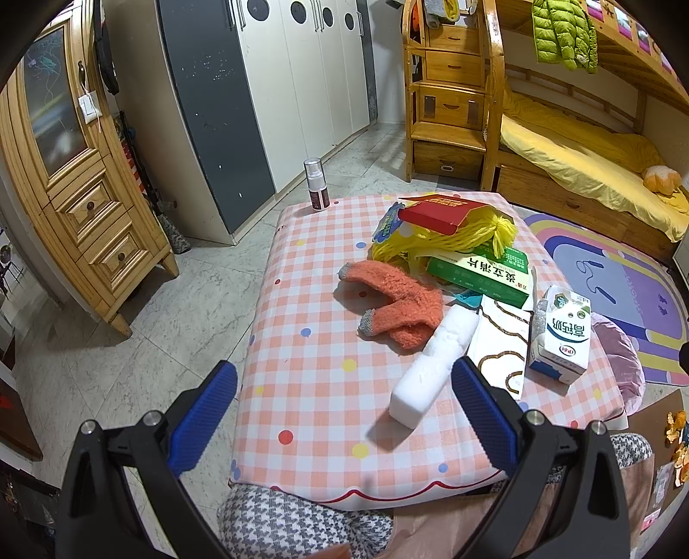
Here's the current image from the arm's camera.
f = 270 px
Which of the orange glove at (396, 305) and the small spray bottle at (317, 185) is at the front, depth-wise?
the orange glove

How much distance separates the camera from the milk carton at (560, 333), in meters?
0.218 m

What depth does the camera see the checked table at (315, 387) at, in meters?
0.257 m

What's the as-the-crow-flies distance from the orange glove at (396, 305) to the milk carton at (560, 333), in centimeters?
19.5 cm

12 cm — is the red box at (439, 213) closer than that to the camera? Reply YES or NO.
NO

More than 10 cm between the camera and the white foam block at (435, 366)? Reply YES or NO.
YES

